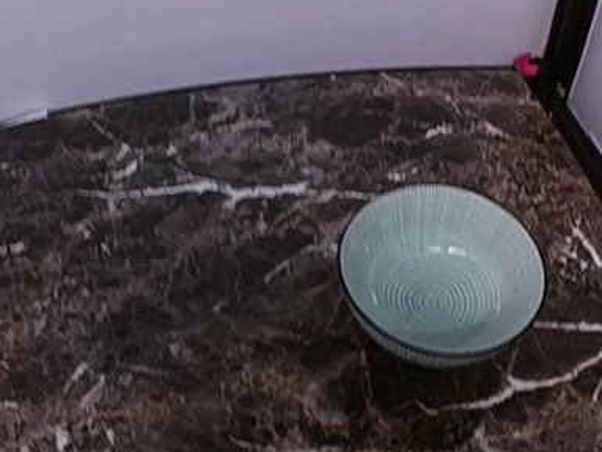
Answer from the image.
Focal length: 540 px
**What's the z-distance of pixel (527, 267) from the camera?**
It's roughly 278 millimetres from the lens.

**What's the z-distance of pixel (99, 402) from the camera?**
It's roughly 287 millimetres from the lens.

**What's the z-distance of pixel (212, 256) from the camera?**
It's roughly 356 millimetres from the lens.

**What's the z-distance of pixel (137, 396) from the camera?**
It's roughly 290 millimetres from the lens.

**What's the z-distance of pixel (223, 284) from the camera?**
It's roughly 341 millimetres from the lens.

